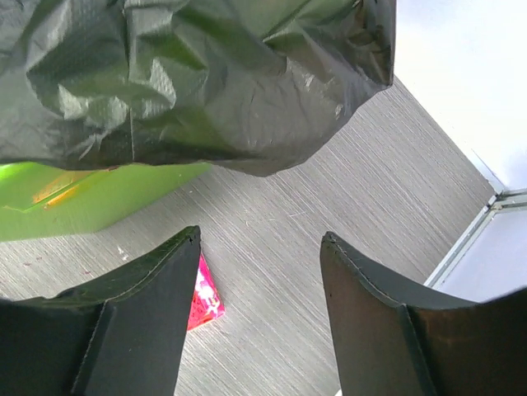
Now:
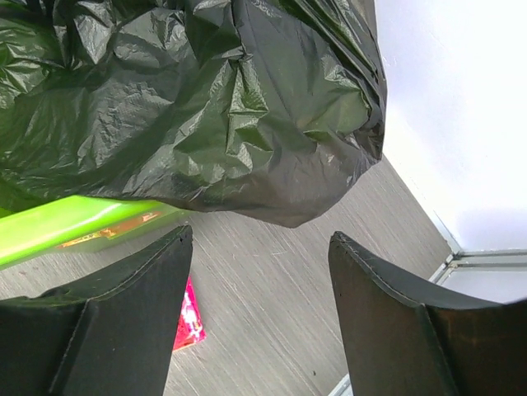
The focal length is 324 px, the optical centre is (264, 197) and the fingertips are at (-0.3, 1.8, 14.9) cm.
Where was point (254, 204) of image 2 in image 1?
[192, 156]
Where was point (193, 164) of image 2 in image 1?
[71, 99]
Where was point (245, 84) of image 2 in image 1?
out of view
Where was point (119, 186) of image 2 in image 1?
out of view
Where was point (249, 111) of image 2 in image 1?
[157, 3]
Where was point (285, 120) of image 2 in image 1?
[224, 17]
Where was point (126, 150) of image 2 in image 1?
out of view
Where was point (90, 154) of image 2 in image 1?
out of view
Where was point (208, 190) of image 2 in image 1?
[106, 140]
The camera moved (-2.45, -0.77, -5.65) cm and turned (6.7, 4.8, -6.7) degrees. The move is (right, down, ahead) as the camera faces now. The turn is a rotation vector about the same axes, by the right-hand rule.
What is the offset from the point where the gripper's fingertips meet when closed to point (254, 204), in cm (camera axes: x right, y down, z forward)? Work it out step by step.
Match in image 1: (192, 156)
Lens distortion: small
Without the rotation = (192, 156) rotated by (-6.7, -4.8, 6.7) degrees = (167, 184)
Parallax in x = 167 - 254 = -87 px
Pixels from centre = 167 - 264 = -97 px
Depth = (focal length · move right - pixels from centre · move ahead) / parallax = (324 · (-2.45) - (-97) · (-5.65)) / (-87) = (-793.8 - 548.05) / (-87) = -1341.85 / (-87) = 15.4 cm
Right of the camera = (x - centre x) · depth / focal length = (254 - 264) · 15.4 / 324 = -0.5 cm
Down from the camera = (y - centre y) · depth / focal length = (204 - 197) · 15.4 / 324 = 0.3 cm
Offset = (right, down, depth) - fingertips = (-0.5, 0.3, 15.4) - (-0.3, 1.8, 14.9) = (-0.2, -1.5, 0.5) cm
Would closing now pinch that exact spot? maybe
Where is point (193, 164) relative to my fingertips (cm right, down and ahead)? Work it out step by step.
Match in image 1: (71, 99)
Lens distortion: small
Without the rotation = (71, 99) rotated by (-6.7, -4.8, 6.7) degrees = (51, 111)
Parallax in x = 51 - 193 = -142 px
Pixels from centre = 51 - 264 = -213 px
Depth = (focal length · move right - pixels from centre · move ahead) / parallax = (324 · (-2.45) - (-213) · (-5.65)) / (-142) = (-793.8 - 1203.45) / (-142) = -1997.25 / (-142) = 14.1 cm
Right of the camera = (x - centre x) · depth / focal length = (193 - 264) · 14.1 / 324 = -3.1 cm
Down from the camera = (y - centre y) · depth / focal length = (164 - 197) · 14.1 / 324 = -1.4 cm
Offset = (right, down, depth) - fingertips = (-3.1, -1.4, 14.1) - (-0.3, 1.8, 14.9) = (-2.8, -3.2, -0.8) cm
Would closing now pinch that exact spot? no
